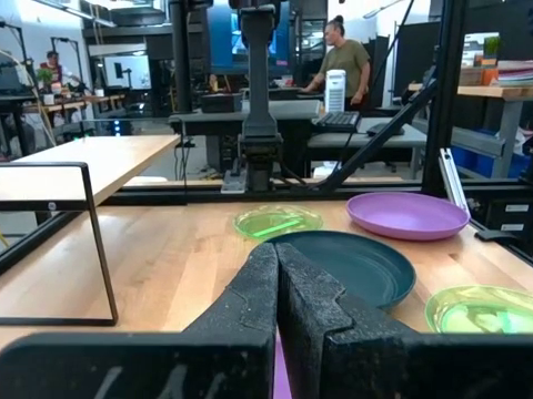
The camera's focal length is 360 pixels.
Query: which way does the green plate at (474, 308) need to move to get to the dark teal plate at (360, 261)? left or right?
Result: Left
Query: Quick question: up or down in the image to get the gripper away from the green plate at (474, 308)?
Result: Up
